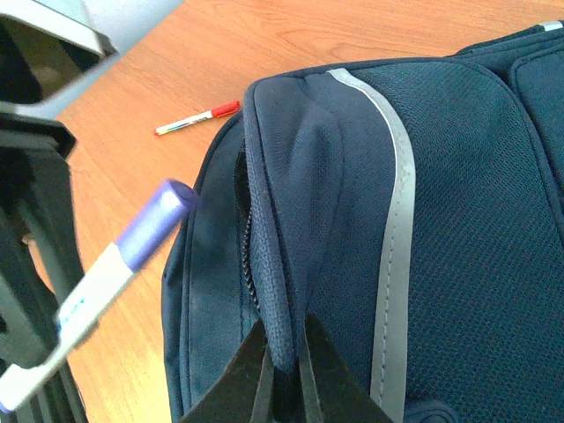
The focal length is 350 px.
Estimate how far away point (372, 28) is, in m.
0.452
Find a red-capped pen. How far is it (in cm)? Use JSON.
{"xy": [222, 112], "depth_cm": 47.6}
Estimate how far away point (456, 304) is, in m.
0.138
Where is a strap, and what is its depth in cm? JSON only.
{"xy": [390, 326], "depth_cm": 12.5}
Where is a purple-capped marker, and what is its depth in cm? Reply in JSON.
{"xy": [174, 198], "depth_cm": 10.3}
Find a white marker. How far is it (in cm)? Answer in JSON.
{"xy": [124, 257], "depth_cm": 11.2}
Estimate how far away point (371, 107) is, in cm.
15.9
